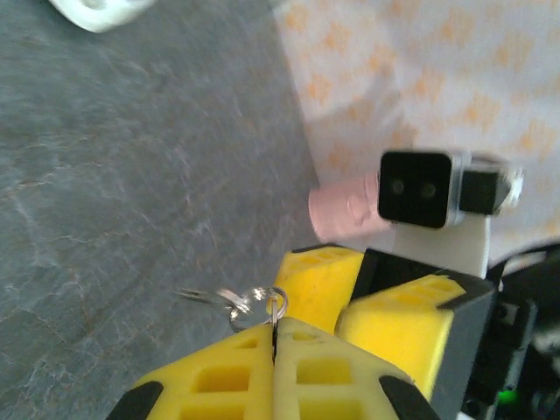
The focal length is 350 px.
Operator: Report the depth value at the point at (532, 145).
Robot: 53.8 centimeters
Operator: Camera distance of the point at (403, 367)?
Robot: 11.3 centimeters
Operator: Which is more close to camera, the point at (412, 71) or the point at (150, 251)?
Robot: the point at (150, 251)
Operator: How far back from the lens is the point at (395, 117)?
Robot: 61.8 centimeters
Operator: As seen in the photo, which lies farther from the camera: the point at (202, 60) or the point at (236, 67)?
Robot: the point at (236, 67)
Operator: How distant is the point at (236, 67) from the point at (532, 145)?
Robot: 47.2 centimeters
Operator: How far is it from the point at (403, 367) over to the point at (395, 117)?
Robot: 57.8 centimeters
